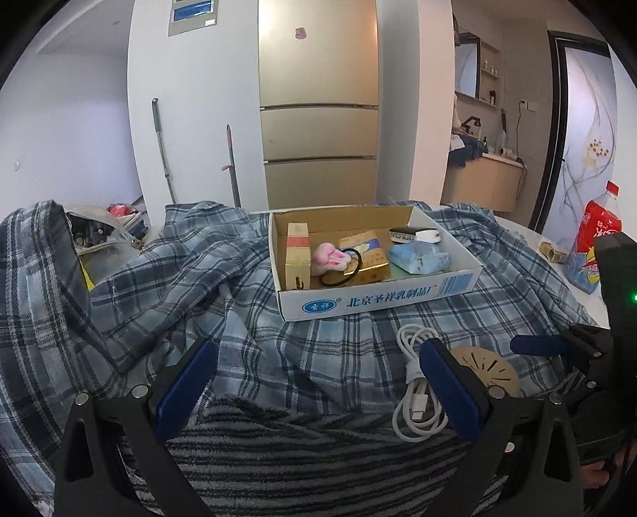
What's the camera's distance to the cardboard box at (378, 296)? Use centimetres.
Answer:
It's roughly 22.9 cm from the lens.
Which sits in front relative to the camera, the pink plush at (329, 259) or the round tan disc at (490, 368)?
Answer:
The round tan disc is closer to the camera.
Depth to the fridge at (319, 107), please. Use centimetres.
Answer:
It's roughly 86.3 cm from the lens.
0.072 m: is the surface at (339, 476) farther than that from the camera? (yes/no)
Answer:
Yes.
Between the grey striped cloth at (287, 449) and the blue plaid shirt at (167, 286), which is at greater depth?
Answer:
Farther: the blue plaid shirt
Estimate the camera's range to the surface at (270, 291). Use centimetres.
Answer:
It's about 26.7 cm away.
